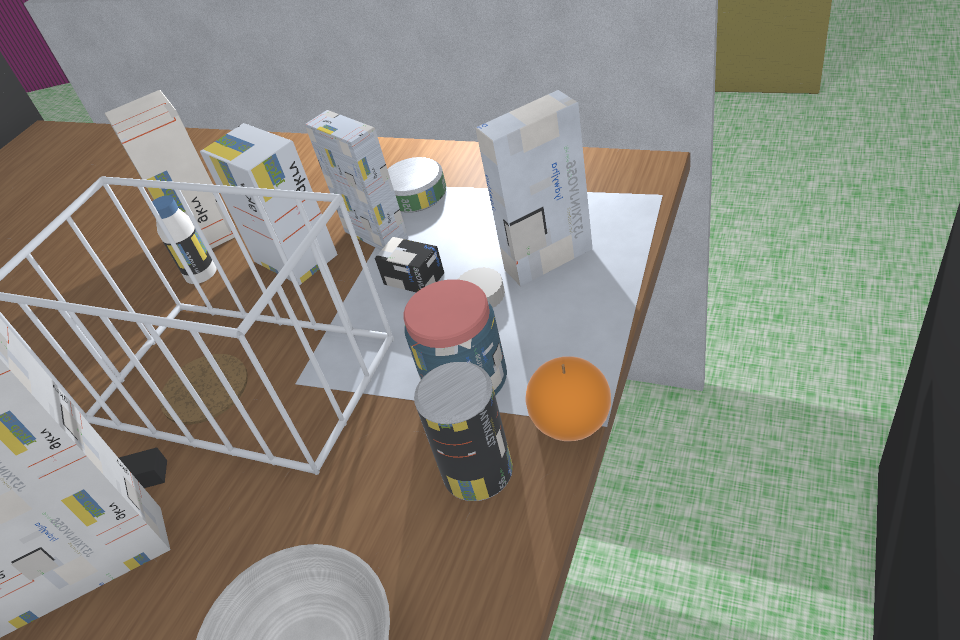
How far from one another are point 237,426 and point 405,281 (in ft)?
0.815

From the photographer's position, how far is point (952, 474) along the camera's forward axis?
2.639 ft

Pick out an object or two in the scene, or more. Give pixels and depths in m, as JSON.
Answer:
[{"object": "can", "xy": [464, 430], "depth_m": 0.634}, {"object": "box", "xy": [409, 264], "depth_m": 0.897}]

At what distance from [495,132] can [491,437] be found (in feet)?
1.011

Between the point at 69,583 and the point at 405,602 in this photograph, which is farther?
the point at 69,583

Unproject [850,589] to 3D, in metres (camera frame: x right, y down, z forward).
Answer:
(0.574, 0.417, 1.217)

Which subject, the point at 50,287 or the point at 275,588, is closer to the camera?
the point at 275,588

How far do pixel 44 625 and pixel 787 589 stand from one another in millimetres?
1033

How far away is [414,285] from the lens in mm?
918

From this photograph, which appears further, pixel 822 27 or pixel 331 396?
pixel 822 27

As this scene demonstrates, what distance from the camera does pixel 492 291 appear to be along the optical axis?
2.876 feet

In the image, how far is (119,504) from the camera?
671 mm

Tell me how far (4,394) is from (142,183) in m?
0.326

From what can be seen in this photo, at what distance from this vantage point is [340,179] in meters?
0.950

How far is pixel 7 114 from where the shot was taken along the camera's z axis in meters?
1.405

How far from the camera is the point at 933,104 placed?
206.1cm

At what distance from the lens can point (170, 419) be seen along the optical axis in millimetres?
847

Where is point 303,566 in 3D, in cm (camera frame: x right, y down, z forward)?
(-14.9, 20.8, 66.2)
